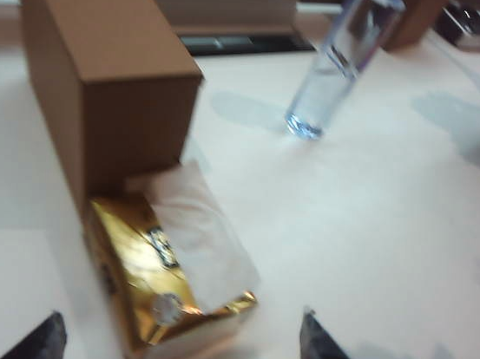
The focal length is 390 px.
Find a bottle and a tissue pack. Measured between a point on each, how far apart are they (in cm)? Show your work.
Bottle: at (373, 8), depth: about 44.0 cm
Tissue pack: at (165, 327), depth: about 27.8 cm
Gap across the image: about 35.8 cm
Depth gap = 44.0 - 27.8 = 16.2 cm
Straight-line distance = sqrt(gap across the image^2 + depth gap^2) = sqrt(35.8^2 + 16.2^2) = 39.3 cm
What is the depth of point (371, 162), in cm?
59.1
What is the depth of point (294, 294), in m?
0.40
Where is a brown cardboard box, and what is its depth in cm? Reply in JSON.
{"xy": [115, 77], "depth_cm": 25.8}
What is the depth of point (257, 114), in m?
0.59
